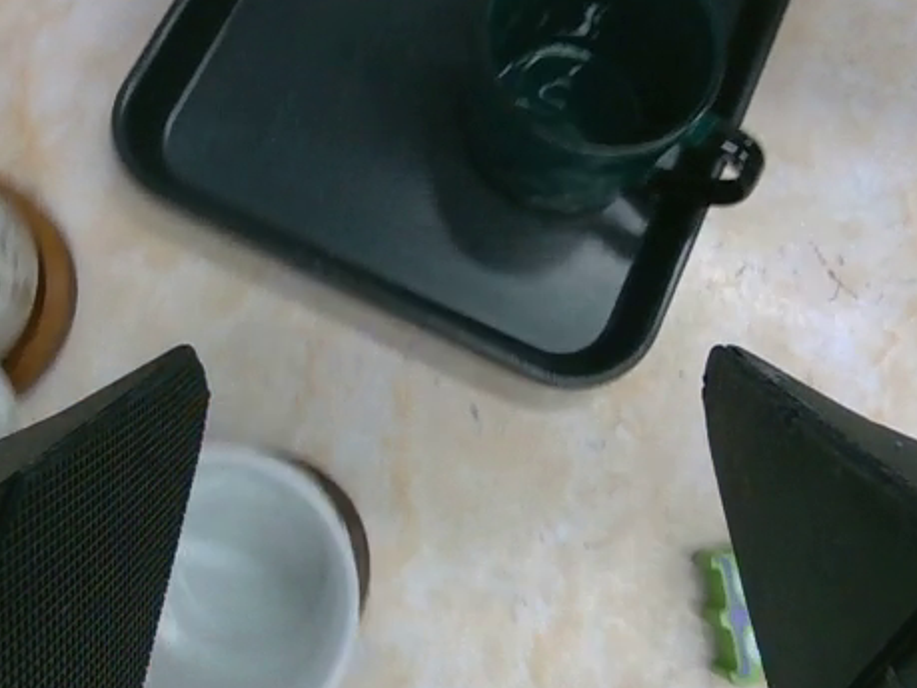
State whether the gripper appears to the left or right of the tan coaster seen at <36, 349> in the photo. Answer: right
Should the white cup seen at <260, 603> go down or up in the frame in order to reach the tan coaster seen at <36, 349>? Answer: up
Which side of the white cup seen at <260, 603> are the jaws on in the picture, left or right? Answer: right
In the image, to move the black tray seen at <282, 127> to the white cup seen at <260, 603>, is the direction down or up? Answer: down
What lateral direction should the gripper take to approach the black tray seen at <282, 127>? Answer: left
